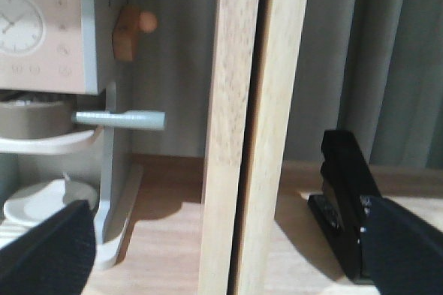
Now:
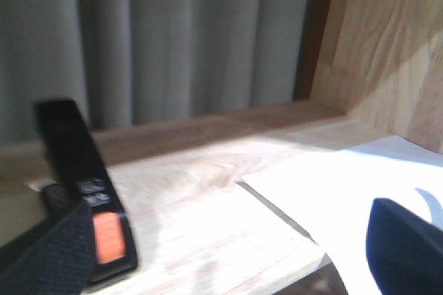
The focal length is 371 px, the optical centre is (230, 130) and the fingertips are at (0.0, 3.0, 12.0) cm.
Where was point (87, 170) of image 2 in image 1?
[364, 188]
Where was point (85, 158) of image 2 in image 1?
[363, 179]
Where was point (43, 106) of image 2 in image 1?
[329, 133]
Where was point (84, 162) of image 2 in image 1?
[362, 182]
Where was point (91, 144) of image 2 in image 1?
[367, 169]
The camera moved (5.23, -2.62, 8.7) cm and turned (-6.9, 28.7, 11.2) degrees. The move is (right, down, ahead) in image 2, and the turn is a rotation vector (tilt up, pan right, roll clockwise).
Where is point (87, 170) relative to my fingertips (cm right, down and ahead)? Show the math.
Same point in image 1: (364, 188)
Lens distortion: small
Corrected for the turn = (364, 188) rotated by (6.9, -28.7, -11.2) degrees = (177, 133)
Parallax in x = 177 - 87 = 90 px
Pixels from centre = 177 - 230 = -53 px
Depth = (focal length * move right - pixels from centre * move ahead) / parallax = (371 * 5.23 - (-53) * 8.7) / 90 = (1940.33 - (-461.1)) / 90 = 2401.43 / 90 = 26.7 cm
Right of the camera = (x - centre x) * depth / focal length = (87 - 230) * 26.7 / 371 = -10.3 cm
Down from the camera = (y - centre y) * depth / focal length = (170 - 130) * 26.7 / 371 = 2.9 cm
From the fingertips = (right, down, depth) - fingertips = (-10.3, 2.9, 26.7) - (0.0, 3.0, 12.0) = (-10.3, -0.1, 14.7) cm
Between the fingers? no
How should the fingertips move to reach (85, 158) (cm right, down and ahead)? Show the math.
Same point in image 1: (363, 179)
Lens distortion: small
Corrected for the turn = (363, 179) rotated by (6.9, -28.7, -11.2) degrees = (174, 125)
Parallax in x = 174 - 85 = 89 px
Pixels from centre = 174 - 230 = -56 px
Depth = (focal length * move right - pixels from centre * move ahead) / parallax = (371 * 5.23 - (-56) * 8.7) / 89 = (1940.33 - (-487.2)) / 89 = 2427.53 / 89 = 27.3 cm
Right of the camera ~ -10.5 cm
Down from the camera ~ 2.1 cm
From the fingertips = (right, down, depth) - fingertips = (-10.5, 2.1, 27.3) - (0.0, 3.0, 12.0) = (-10.5, -0.9, 15.3) cm
Between the fingers? no
